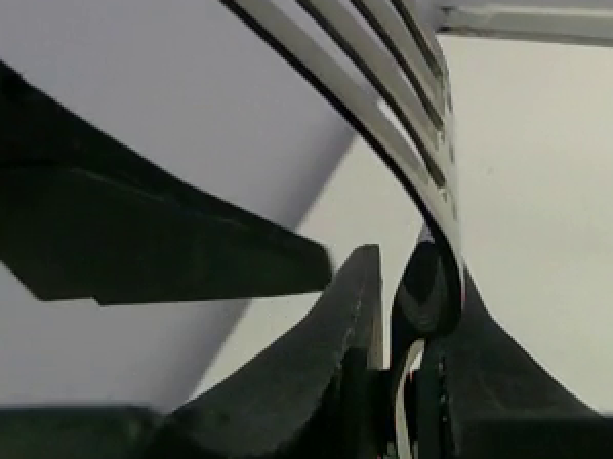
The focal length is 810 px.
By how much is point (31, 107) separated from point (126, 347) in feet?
1.952

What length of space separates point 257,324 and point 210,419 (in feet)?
2.235

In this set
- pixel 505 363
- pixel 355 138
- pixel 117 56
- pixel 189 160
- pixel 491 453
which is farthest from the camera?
pixel 355 138

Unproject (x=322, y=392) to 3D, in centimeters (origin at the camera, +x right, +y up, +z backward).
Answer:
(0.2, -1.6, -8.4)

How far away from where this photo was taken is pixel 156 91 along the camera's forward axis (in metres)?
0.706

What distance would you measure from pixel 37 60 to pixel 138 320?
23.9 cm

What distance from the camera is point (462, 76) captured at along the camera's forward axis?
0.744 meters

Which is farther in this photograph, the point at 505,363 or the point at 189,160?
the point at 189,160

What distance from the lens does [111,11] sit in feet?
2.192

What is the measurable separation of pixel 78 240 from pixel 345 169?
23.65 inches

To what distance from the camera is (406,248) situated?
0.673 meters

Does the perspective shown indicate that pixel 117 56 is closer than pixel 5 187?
No

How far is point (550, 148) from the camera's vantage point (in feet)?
2.048

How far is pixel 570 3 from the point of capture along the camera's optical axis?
0.700 metres

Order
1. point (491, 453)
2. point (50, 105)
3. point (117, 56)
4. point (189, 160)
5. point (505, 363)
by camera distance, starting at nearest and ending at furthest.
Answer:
point (491, 453)
point (505, 363)
point (50, 105)
point (117, 56)
point (189, 160)

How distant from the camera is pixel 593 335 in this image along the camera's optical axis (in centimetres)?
51.5

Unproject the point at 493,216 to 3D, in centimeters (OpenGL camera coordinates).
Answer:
(14.7, 1.0, -62.9)

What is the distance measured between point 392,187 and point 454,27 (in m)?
0.208

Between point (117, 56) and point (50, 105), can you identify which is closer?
point (50, 105)

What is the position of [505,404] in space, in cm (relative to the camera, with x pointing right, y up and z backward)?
(1.9, -1.7, -7.7)

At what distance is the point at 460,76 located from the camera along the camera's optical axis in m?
0.745

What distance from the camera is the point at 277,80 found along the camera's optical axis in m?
0.770

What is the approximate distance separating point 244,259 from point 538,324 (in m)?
0.400
